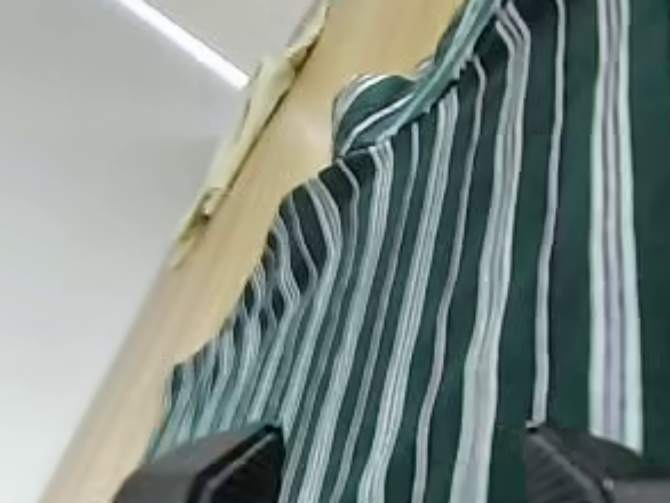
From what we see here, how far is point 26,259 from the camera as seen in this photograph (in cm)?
80.7

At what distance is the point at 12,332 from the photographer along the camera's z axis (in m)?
0.76

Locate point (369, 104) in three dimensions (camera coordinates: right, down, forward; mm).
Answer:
(19, -75, 375)

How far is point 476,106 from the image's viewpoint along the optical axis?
0.26 m

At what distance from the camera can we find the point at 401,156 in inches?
12.26

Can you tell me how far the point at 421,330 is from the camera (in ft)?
0.70

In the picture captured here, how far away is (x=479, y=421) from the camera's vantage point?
0.16 metres

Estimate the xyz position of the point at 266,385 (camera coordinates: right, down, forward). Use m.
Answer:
(-0.035, 0.068, 0.349)

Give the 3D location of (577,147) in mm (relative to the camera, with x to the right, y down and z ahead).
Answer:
(63, -27, 181)

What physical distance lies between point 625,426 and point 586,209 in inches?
2.43

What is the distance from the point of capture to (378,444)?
203 mm

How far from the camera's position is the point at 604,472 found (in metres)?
0.07

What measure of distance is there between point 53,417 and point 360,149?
21.01 inches

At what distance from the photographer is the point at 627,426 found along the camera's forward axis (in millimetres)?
116

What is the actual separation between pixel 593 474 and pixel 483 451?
9.0 cm
